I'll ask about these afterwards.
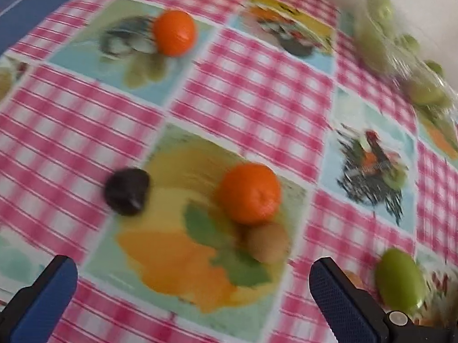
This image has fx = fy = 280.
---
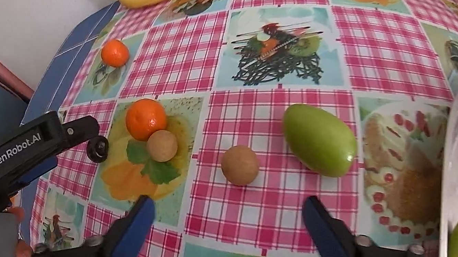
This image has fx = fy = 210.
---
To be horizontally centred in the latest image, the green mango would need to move left.
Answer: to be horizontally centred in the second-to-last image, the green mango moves left.
